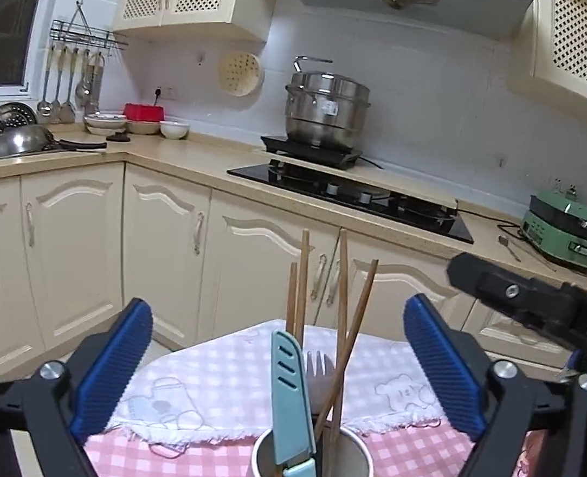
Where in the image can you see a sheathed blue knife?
[292, 394]

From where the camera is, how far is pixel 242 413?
0.325 meters

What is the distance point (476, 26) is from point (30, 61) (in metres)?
1.947

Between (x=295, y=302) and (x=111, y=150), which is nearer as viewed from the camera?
(x=295, y=302)

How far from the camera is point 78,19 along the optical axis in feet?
3.565

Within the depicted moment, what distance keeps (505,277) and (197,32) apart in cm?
158.3

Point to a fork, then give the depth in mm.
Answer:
(320, 375), 218 mm

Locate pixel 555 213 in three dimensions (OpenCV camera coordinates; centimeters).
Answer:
(80.2, -5.5, 78.6)

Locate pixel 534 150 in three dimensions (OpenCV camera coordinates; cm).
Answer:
(99.6, -32.9, 107.1)

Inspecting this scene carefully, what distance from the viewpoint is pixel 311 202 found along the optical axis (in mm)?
896

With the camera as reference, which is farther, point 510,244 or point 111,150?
point 111,150

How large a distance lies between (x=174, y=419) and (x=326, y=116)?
3.131 ft

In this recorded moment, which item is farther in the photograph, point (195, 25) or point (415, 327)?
point (195, 25)

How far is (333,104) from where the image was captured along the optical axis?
99.8cm

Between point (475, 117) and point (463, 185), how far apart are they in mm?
284

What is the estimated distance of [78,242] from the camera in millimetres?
1005

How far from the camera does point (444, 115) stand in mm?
1186

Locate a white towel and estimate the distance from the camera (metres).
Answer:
(187,388), 0.340 metres

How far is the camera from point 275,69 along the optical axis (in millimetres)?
1388

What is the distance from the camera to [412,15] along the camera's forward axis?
3.579 feet
